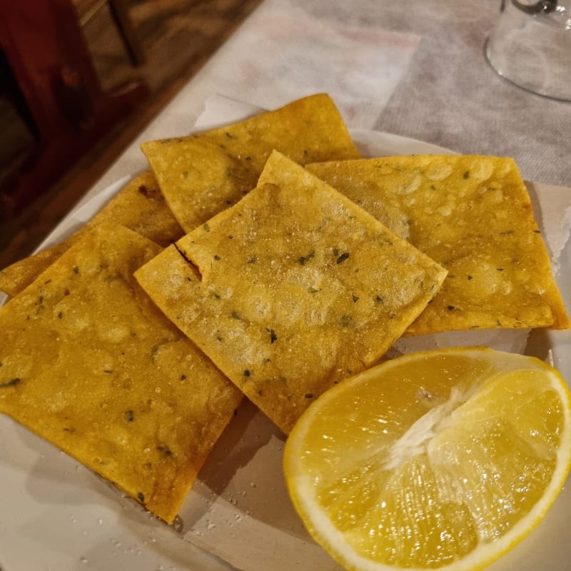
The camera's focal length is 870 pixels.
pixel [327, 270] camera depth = 22 cm
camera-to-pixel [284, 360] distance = 21 cm
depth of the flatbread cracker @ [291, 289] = 22 cm
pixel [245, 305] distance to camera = 21 cm
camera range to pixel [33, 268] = 23 cm
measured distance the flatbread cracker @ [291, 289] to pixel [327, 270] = 1 cm
